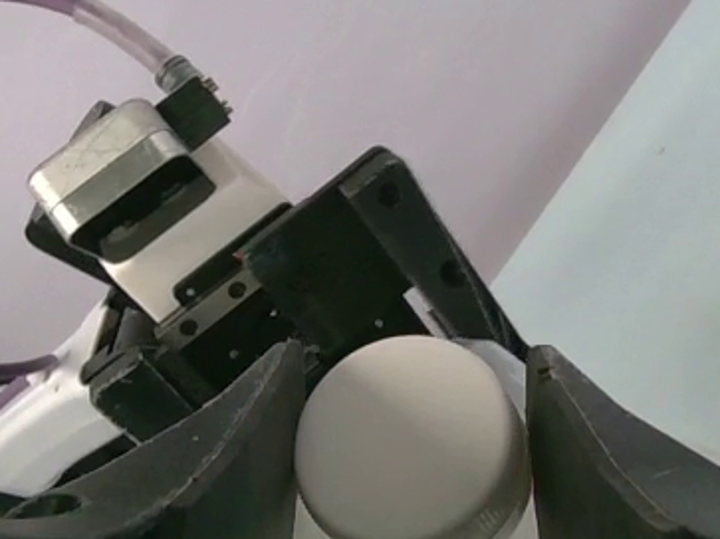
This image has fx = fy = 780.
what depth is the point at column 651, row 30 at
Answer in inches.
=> 35.0 in
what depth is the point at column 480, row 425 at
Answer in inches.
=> 4.9 in
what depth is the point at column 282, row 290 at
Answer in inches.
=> 10.2 in
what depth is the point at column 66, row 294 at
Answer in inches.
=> 32.2 in
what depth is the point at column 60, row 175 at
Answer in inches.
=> 9.3 in
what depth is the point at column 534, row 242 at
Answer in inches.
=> 34.3 in
